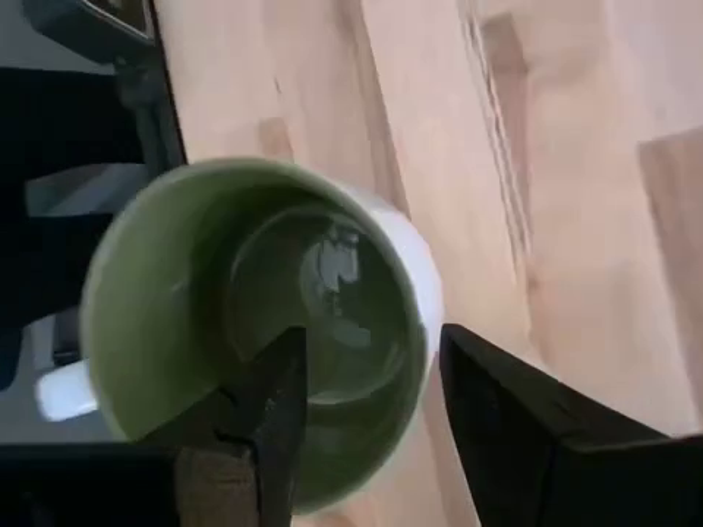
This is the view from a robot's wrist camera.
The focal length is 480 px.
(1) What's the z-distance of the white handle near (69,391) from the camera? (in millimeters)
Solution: It's 144mm away.
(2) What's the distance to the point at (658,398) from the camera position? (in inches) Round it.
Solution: Roughly 7in from the viewpoint.
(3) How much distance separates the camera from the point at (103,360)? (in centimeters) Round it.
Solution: The point at (103,360) sits about 13cm away.
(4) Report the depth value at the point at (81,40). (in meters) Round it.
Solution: That's 0.19m.
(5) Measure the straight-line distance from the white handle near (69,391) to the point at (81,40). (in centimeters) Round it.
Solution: ~14cm
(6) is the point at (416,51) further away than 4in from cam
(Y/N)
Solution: Y
